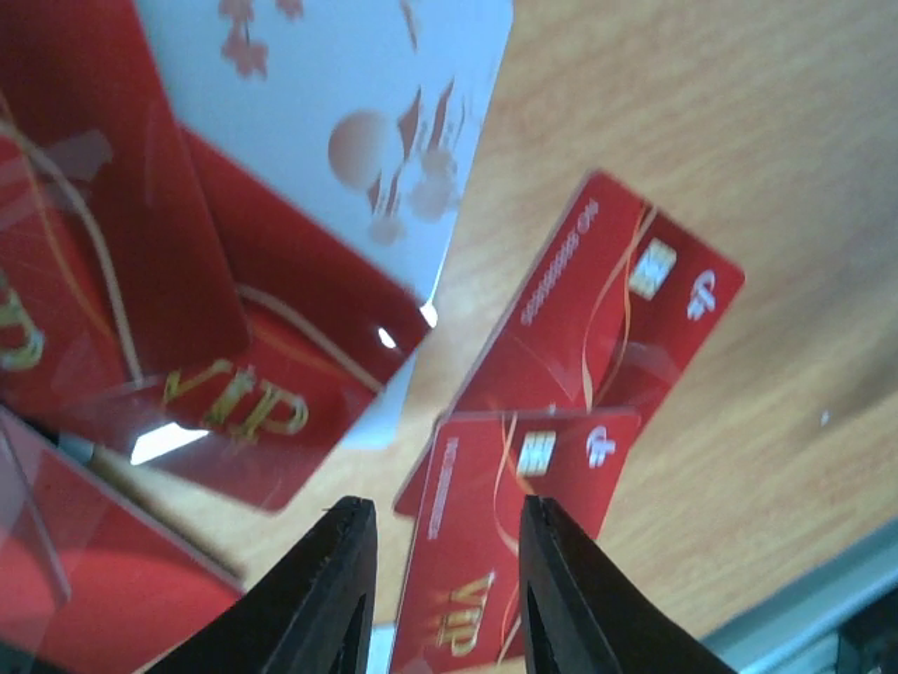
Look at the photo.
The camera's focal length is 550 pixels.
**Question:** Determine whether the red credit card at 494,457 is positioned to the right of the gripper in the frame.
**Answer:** yes

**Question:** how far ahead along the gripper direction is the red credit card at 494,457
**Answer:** approximately 3.0 cm

